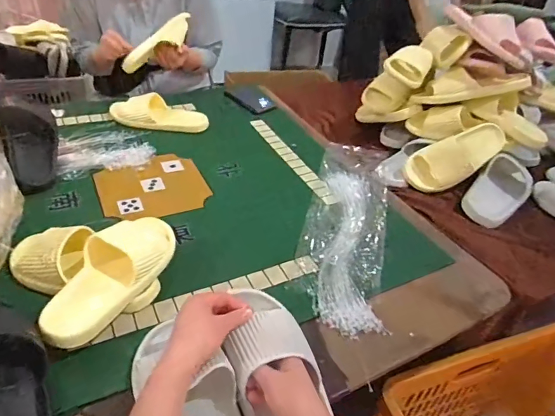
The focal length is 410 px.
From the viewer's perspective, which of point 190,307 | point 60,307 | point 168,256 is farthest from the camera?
point 168,256

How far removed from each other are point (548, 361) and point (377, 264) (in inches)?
19.89

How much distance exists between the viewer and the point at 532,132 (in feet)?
3.247

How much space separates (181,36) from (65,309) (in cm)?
88.4

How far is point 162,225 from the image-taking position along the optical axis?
0.689m

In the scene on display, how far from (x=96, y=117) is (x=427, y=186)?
85.7 cm

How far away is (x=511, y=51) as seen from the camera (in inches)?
38.07

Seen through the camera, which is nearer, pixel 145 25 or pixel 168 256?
pixel 168 256

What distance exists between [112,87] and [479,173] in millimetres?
1176

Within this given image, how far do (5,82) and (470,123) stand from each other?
5.315ft

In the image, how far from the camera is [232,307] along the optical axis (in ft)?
1.752

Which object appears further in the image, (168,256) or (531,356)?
(531,356)

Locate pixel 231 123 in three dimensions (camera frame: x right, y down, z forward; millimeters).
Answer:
(-125, -232, 1133)

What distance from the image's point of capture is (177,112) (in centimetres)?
110.0

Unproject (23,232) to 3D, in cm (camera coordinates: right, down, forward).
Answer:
(-45.0, 4.3, 73.2)

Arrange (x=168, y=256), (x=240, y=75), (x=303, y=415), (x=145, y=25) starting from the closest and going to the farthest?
(x=303, y=415)
(x=168, y=256)
(x=145, y=25)
(x=240, y=75)

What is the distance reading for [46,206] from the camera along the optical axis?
2.602 ft

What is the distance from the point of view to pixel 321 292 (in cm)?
66.0

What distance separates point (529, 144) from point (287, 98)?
924 mm

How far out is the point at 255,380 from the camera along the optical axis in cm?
47.8

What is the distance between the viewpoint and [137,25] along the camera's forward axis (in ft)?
4.388

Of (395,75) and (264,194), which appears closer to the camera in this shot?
(264,194)

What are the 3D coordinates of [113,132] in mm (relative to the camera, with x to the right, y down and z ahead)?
(-407, -187, 1029)
